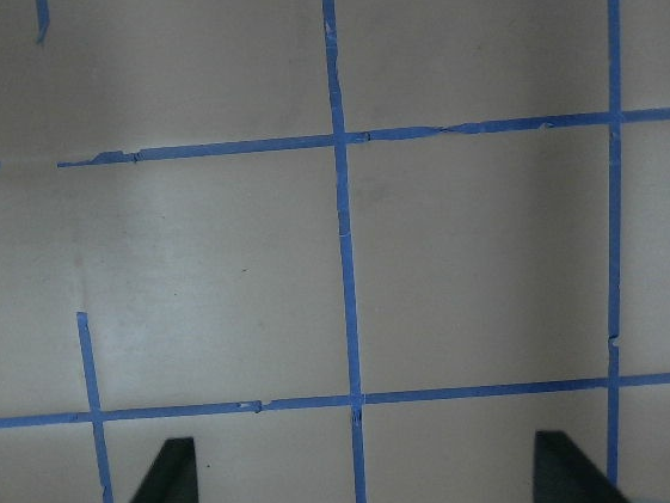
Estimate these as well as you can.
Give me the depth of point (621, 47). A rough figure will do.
48 centimeters
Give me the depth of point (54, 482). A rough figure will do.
53 centimeters
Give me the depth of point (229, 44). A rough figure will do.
47 centimeters
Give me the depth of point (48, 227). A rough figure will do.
49 centimeters
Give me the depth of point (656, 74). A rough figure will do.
48 centimeters
